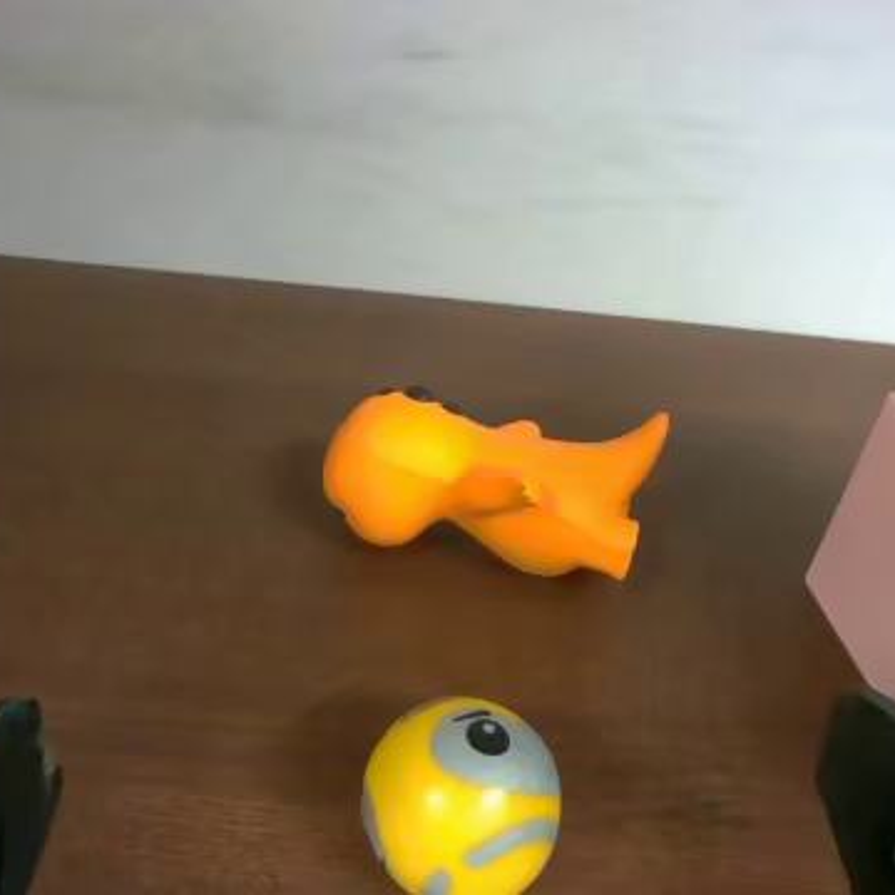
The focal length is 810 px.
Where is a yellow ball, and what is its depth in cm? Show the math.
Pixel: (461, 794)
Edges: (364, 795), (560, 795)
Size in the image = 560 - 364 = 196 px
Physical size ≈ 5.4 cm
Distance from the camera = focal length · physical size / size in the image = 810 · 5.4 / 196 = 22.3 cm
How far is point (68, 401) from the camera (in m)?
0.45
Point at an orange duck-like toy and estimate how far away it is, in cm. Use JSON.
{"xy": [493, 481], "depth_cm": 32.9}
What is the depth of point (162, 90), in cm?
54.7
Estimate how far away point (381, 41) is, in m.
0.53
